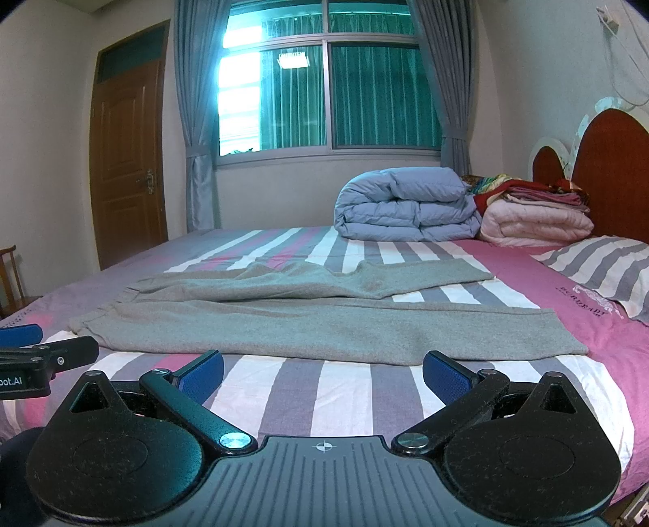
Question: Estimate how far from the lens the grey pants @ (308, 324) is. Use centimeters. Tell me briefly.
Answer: The estimated depth of the grey pants @ (308, 324) from the camera is 46.5 cm.

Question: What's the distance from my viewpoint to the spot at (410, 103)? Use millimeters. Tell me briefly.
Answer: From the lens, the spot at (410, 103) is about 1756 mm away.

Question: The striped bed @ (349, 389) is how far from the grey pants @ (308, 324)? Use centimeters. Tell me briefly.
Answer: The real-world distance between the grey pants @ (308, 324) and the striped bed @ (349, 389) is approximately 16.7 cm.

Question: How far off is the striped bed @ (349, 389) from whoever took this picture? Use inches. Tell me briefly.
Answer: The striped bed @ (349, 389) sits 12.4 in from the camera.

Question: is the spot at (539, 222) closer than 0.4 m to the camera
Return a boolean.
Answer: False

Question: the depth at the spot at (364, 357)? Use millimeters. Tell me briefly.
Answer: The spot at (364, 357) sits 372 mm from the camera.

